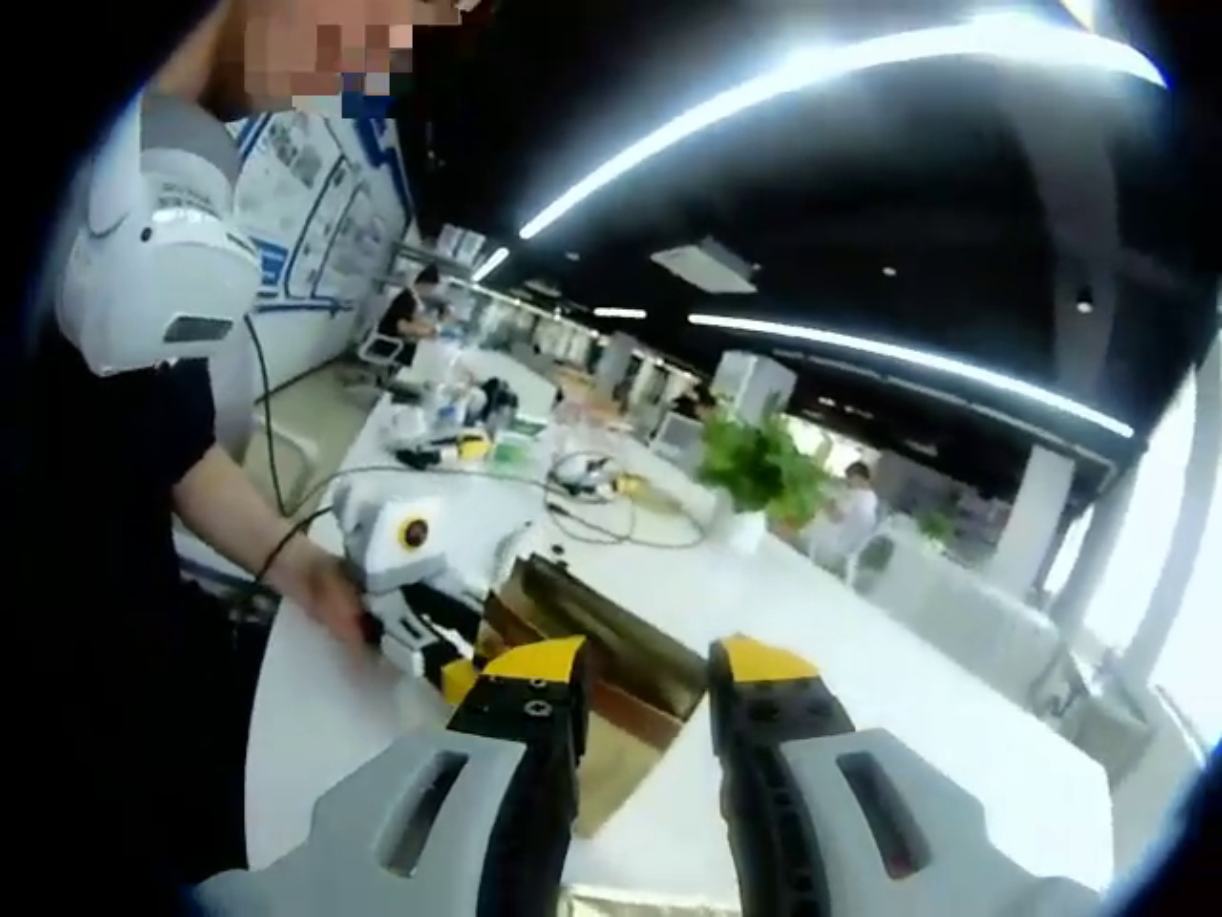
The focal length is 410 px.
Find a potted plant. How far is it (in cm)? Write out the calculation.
Location: (753, 463)
Edges: (727, 415), (784, 521)
Size in pixels = √((784 - 727)² + (521 - 415)²) = 120 px
Real size ≈ 28.8 cm
Distance = focal length · real size / size in pixels = 410 · 28.8 / 120 = 98.4 cm
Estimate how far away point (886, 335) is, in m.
3.615
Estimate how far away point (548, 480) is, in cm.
91.5
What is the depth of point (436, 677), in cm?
20.1
